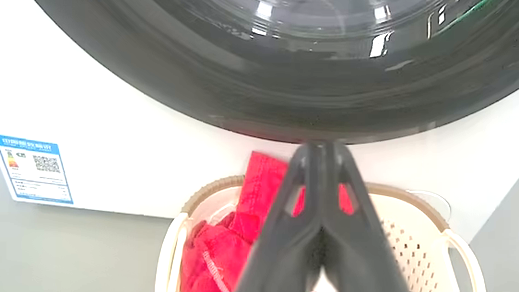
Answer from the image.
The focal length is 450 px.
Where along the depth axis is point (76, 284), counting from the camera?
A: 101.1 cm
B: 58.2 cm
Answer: B
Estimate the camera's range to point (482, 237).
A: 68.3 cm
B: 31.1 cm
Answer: A
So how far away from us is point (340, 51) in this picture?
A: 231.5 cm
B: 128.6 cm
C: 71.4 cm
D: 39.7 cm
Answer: D
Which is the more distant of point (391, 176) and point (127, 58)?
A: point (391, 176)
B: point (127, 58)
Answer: A
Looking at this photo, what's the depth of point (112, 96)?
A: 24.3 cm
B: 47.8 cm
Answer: B
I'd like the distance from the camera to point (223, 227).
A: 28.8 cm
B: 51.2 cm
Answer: B
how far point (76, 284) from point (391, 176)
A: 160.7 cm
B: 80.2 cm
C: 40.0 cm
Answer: C
